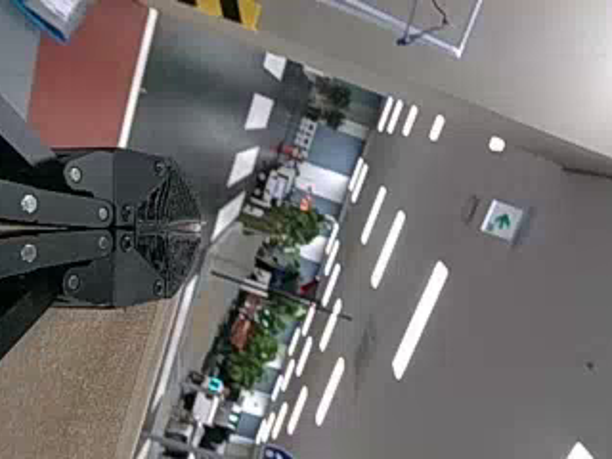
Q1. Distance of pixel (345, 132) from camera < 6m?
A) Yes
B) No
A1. B) No

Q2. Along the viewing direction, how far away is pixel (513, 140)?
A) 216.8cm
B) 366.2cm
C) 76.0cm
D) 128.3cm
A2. A) 216.8cm

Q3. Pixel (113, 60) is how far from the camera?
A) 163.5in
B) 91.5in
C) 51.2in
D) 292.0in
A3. B) 91.5in

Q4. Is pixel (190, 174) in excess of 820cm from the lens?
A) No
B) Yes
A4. A) No

